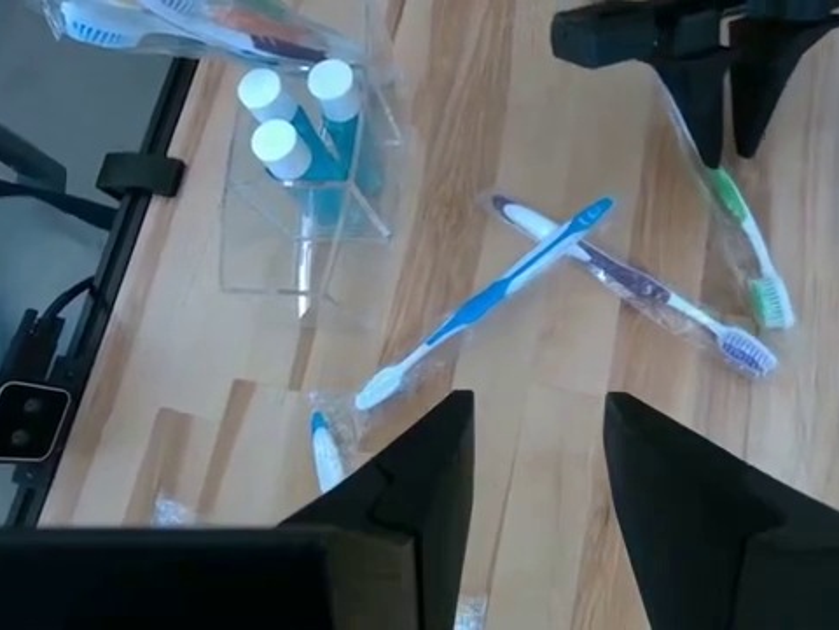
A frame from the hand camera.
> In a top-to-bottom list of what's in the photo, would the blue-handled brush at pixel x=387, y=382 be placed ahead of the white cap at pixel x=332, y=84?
No.
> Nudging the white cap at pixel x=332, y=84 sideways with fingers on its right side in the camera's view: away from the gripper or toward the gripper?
Away from the gripper.
